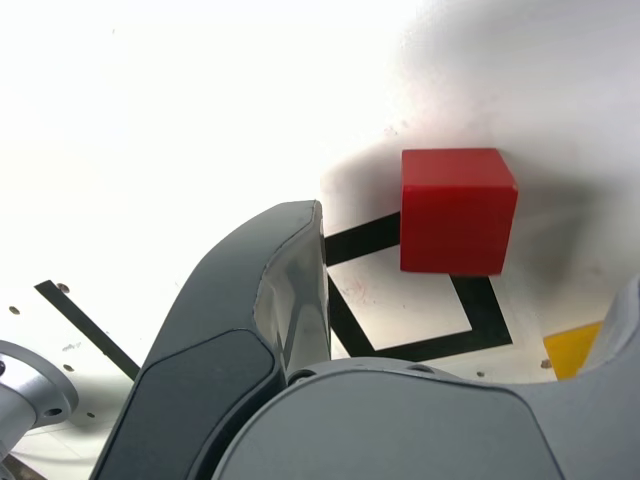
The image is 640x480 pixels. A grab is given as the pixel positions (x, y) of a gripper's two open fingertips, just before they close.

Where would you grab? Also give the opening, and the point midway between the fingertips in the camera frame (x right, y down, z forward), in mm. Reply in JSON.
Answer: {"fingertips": [[375, 199], [523, 197]], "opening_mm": 63, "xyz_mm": [58, -19, 173]}

